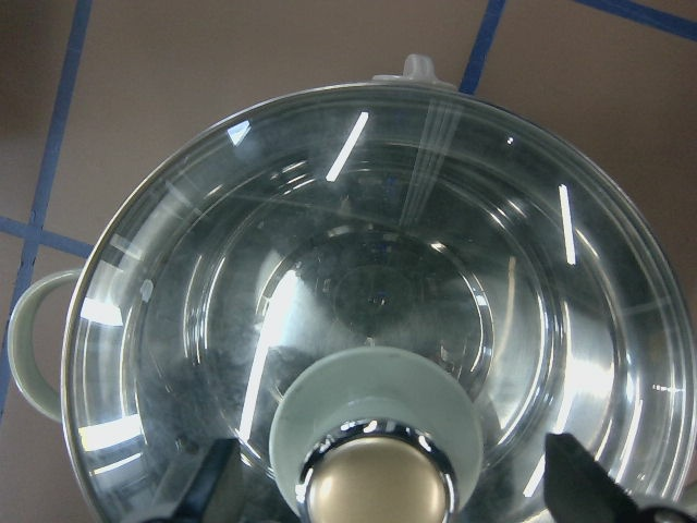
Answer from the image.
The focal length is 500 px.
Question: For this image, determine the depth of pixel (203, 151).
Options: 18.4 cm | 10.3 cm
Answer: 18.4 cm

Question: Measure pixel (43, 433) to pixel (327, 96), straight line.
Options: 32.1 cm | 12.1 cm | 19.7 cm
Answer: 32.1 cm

Question: Can you measure pixel (600, 205) to pixel (203, 151)?
Options: 8.0 cm | 14.8 cm
Answer: 14.8 cm

Question: What is the range offset of pixel (43, 433) behind pixel (327, 96)?
Options: 7.3 cm | 16.7 cm | 11.0 cm | 4.8 cm
Answer: 16.7 cm

Question: I need to know: is pixel (80, 65) over 20 cm from the camera?
Options: Yes | No
Answer: Yes

